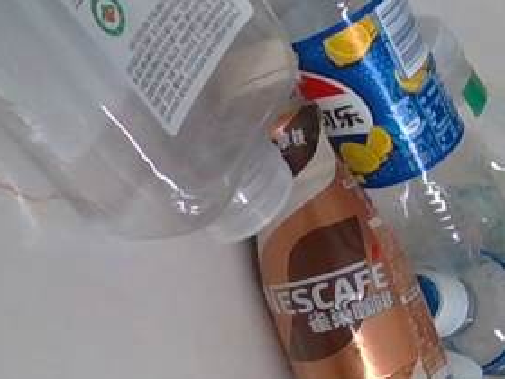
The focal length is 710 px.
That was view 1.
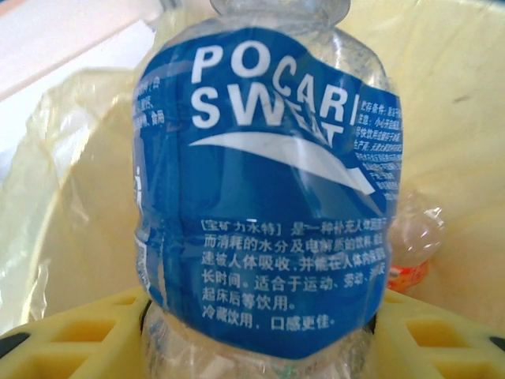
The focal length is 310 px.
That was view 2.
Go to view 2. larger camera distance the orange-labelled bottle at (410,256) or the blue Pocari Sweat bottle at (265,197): The orange-labelled bottle.
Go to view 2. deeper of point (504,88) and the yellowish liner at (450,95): The yellowish liner at (450,95).
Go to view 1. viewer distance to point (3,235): 8.4 inches.
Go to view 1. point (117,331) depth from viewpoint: 9.5 inches.
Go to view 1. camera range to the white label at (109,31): 7.4 inches.
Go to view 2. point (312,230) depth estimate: 2.6 inches.
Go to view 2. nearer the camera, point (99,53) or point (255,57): Point (255,57).
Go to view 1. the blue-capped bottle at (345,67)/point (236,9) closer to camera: Point (236,9).
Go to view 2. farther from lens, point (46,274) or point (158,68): Point (46,274).
